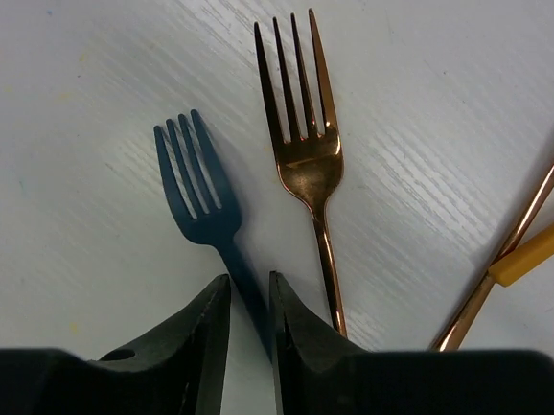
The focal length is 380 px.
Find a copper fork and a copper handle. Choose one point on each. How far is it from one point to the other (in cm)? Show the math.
Copper fork: at (309, 162), depth: about 13.3 cm
Copper handle: at (450, 337), depth: about 14.7 cm
Gap in the image plane: about 8.7 cm
Depth gap = 14.7 - 13.3 = 1.4 cm
Straight-line distance = sqrt(gap in the image plane^2 + depth gap^2) = sqrt(8.7^2 + 1.4^2) = 8.8 cm
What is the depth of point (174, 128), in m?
0.137
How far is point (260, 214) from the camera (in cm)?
14.3
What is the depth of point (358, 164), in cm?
13.4
